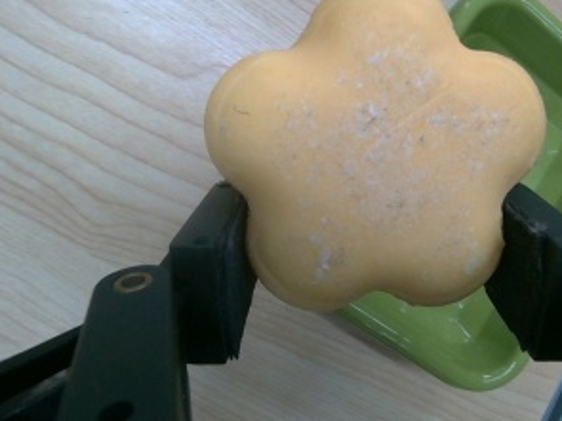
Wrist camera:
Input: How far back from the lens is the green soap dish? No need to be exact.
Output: ~16 centimetres
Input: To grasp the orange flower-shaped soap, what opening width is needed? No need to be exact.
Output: ~6 centimetres
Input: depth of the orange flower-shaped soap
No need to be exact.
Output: ~7 centimetres
